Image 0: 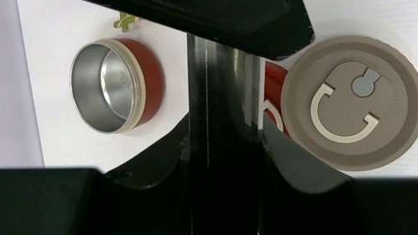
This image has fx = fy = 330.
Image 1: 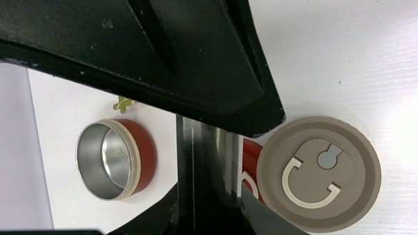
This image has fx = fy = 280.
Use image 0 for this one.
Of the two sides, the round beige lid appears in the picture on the right.
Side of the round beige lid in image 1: right.
